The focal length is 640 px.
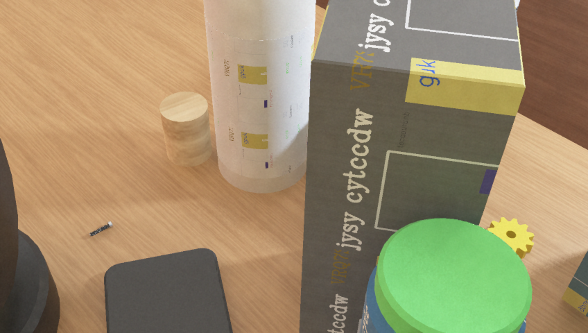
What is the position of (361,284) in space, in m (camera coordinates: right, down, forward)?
(0.034, 0.059, 0.321)

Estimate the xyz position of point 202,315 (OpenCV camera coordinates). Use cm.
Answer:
(-5.4, 8.8, 37.8)

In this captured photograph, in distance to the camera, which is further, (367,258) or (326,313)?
(326,313)

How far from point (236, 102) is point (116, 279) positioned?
0.438ft

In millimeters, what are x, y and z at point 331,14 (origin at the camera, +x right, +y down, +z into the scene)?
(15, -61, 255)

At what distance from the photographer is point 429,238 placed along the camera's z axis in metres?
0.255

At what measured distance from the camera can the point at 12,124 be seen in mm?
510

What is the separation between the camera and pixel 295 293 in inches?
15.74

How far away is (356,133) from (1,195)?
198 millimetres

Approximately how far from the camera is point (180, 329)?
37.1cm

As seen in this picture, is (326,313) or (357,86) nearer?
(357,86)

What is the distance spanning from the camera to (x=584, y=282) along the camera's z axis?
1.243 feet

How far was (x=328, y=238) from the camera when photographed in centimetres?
30.1

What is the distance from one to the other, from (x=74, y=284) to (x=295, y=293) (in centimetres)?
13.9

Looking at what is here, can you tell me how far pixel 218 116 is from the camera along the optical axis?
0.432 m

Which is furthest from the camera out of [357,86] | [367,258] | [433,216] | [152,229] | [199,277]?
[152,229]

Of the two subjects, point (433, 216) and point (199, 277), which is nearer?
point (433, 216)

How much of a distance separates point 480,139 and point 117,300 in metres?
0.244

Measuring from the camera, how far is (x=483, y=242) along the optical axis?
10.02 inches

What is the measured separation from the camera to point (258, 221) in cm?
44.2

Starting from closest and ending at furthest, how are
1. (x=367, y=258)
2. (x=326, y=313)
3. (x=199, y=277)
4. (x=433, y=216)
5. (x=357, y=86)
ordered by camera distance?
(x=357, y=86) < (x=433, y=216) < (x=367, y=258) < (x=326, y=313) < (x=199, y=277)

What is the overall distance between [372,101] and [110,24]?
0.444 metres

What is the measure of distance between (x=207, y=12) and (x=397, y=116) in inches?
7.01
